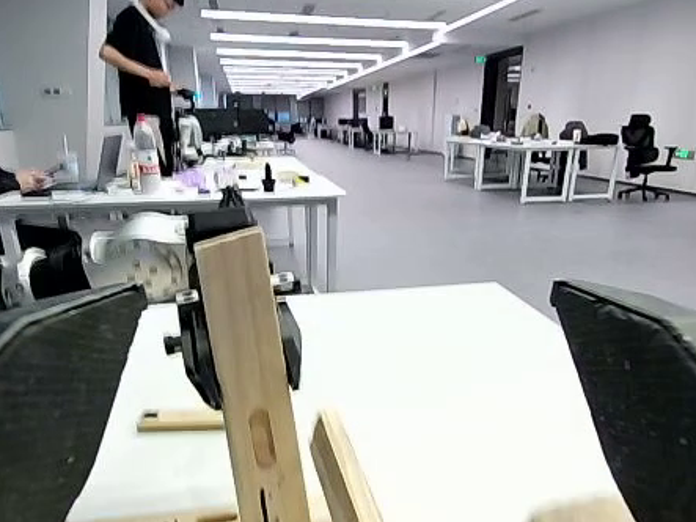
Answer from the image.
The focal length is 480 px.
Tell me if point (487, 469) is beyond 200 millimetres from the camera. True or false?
true
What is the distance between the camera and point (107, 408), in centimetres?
The camera is 8.4 centimetres from point (107, 408).
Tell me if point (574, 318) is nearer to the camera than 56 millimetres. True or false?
false
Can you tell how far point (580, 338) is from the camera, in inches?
Roughly 3.5 inches.
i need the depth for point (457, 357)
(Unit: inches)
It's 25.6 inches away.
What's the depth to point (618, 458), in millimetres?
The camera is 78 millimetres from point (618, 458).
